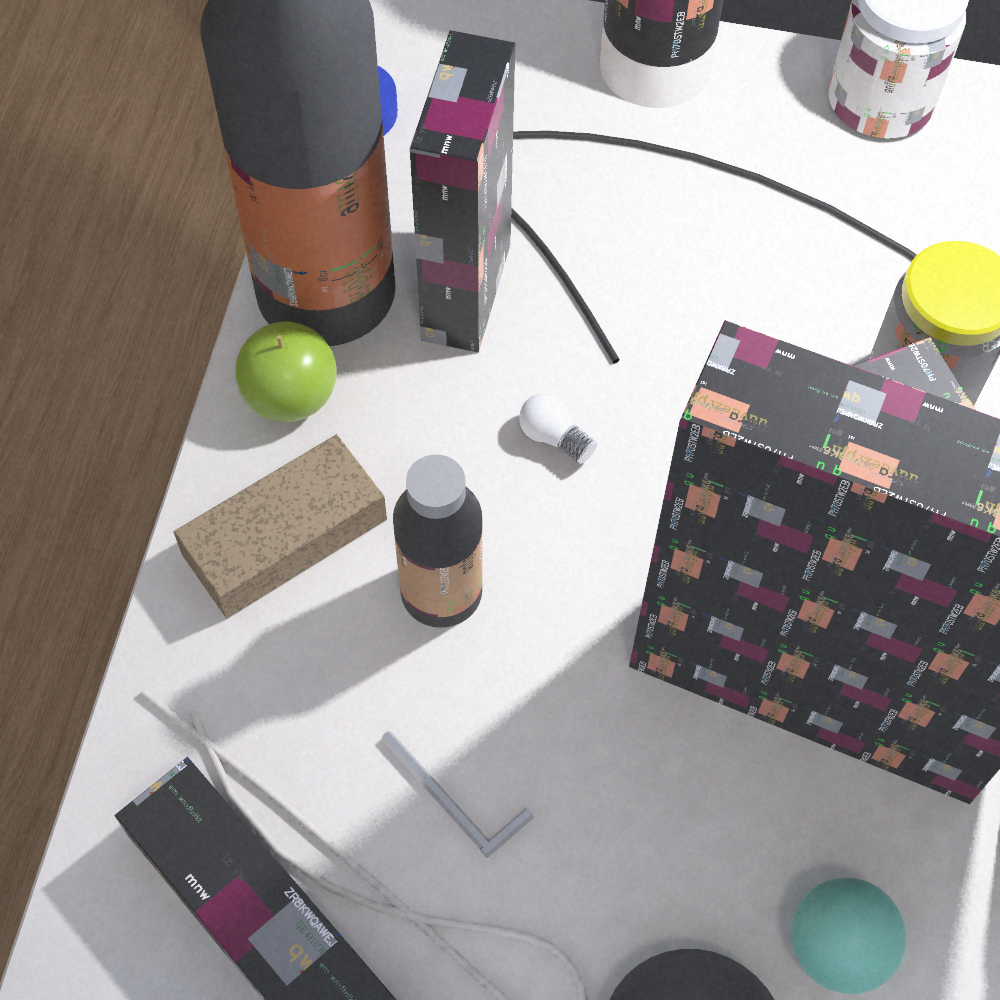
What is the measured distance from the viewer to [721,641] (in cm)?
85.6

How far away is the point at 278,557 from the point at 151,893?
0.192 m

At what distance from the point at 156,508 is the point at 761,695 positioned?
3.478 feet

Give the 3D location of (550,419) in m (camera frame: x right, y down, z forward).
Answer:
(0.030, -0.047, 0.979)

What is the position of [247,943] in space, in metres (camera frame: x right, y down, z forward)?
(-0.125, 0.219, 0.825)

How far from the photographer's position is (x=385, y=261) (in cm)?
100.0

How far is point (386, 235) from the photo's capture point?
0.984 m

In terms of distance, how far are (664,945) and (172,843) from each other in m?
0.258

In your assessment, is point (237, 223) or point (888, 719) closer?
point (888, 719)

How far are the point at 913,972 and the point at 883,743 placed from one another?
0.117 meters

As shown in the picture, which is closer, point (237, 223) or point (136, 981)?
point (136, 981)

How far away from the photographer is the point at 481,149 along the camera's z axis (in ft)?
2.858

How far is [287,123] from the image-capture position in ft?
2.780

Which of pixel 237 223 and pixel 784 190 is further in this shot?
pixel 237 223

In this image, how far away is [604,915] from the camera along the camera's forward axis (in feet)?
2.858

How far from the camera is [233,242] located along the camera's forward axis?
198.0 centimetres

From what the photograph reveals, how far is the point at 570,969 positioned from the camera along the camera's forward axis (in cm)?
85.4

